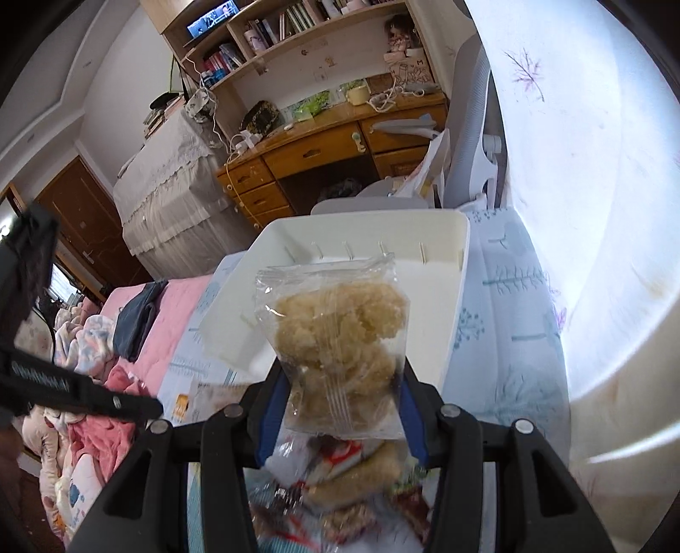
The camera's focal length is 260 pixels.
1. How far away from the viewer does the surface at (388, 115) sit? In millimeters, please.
From the lens, the surface at (388, 115) is about 776 mm away.
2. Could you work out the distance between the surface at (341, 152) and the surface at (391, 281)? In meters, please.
The surface at (391, 281) lies at a distance from the surface at (341, 152) of about 1.038 m.
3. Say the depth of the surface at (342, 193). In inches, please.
The surface at (342, 193) appears at a camera distance of 59.1 in.
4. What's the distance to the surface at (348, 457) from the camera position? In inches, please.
The range from the camera to the surface at (348, 457) is 6.9 in.
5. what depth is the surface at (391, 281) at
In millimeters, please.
Relative to the camera, the surface at (391, 281) sits at a depth of 103 mm.
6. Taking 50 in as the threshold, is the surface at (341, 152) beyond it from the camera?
no
